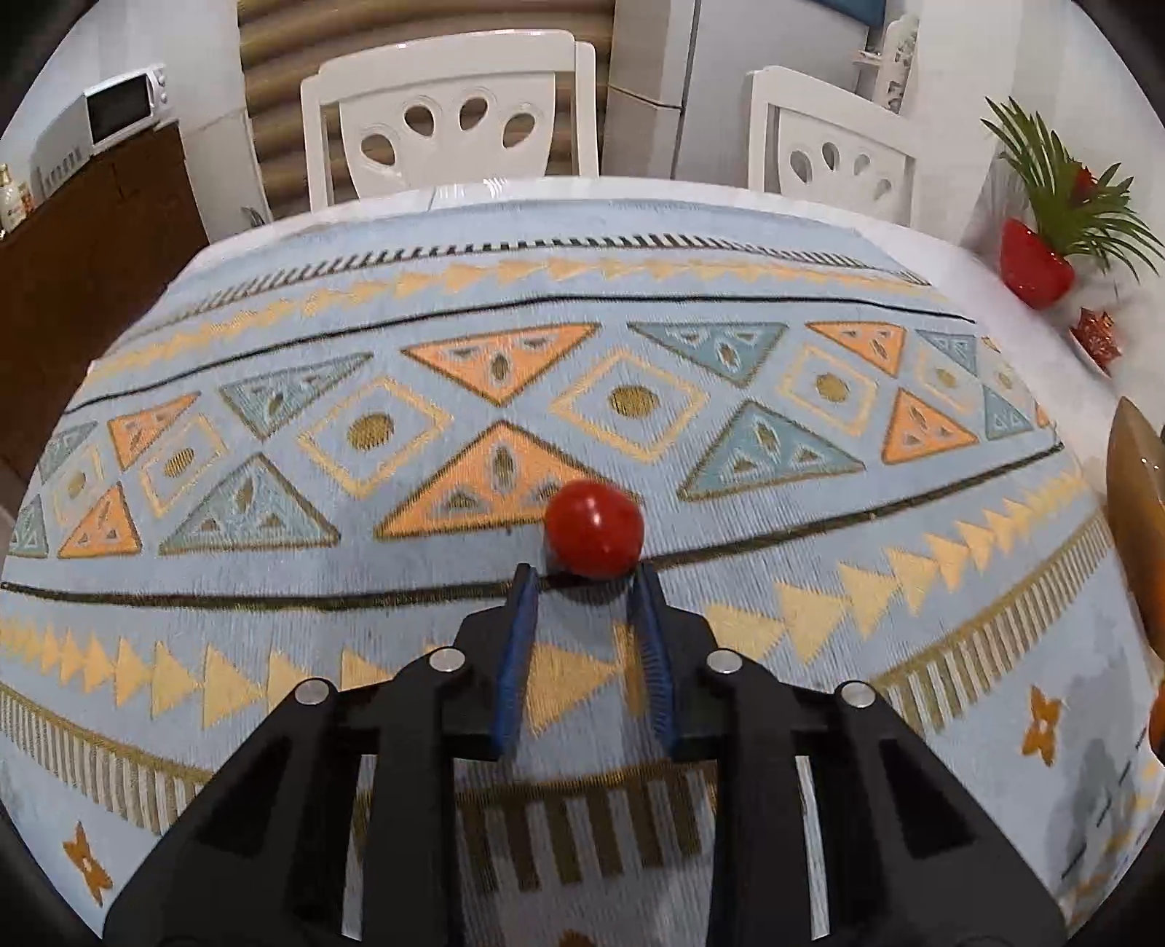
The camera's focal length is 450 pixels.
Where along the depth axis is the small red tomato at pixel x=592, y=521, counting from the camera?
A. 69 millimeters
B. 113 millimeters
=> B.
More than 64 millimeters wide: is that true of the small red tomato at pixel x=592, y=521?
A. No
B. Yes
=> A.
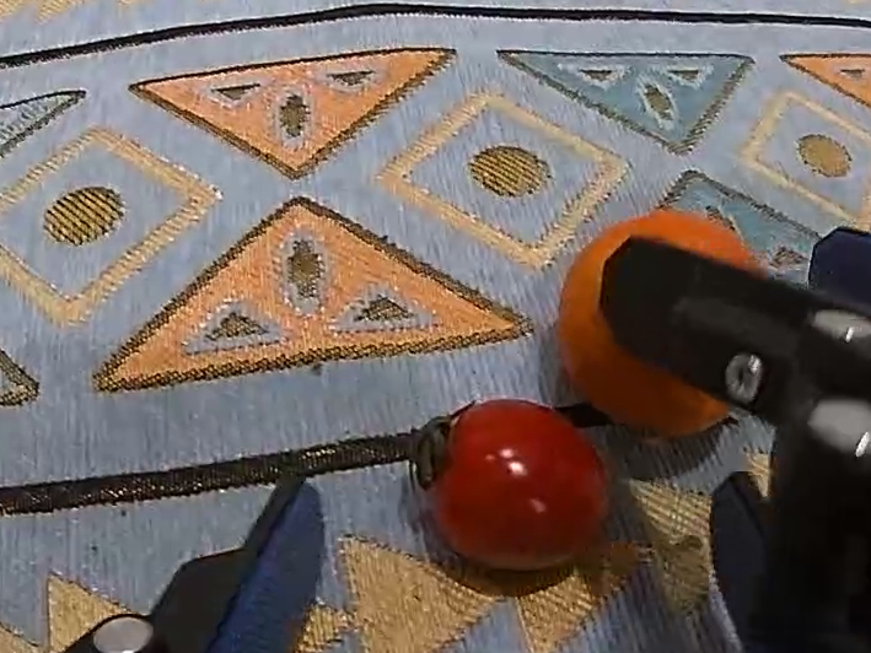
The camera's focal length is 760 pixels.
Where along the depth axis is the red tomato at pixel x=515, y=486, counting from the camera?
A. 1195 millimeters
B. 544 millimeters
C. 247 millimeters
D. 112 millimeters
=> D.
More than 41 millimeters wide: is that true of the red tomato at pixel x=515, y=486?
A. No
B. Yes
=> A.
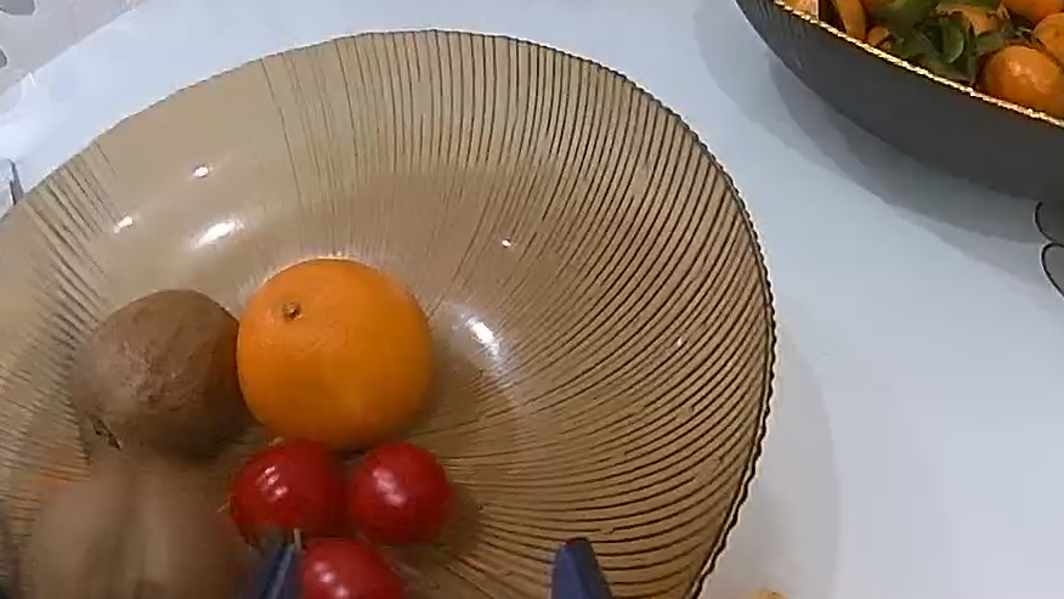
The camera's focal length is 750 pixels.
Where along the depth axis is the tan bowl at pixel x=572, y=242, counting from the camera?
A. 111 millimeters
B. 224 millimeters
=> B.
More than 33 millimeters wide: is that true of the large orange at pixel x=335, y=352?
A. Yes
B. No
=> A.
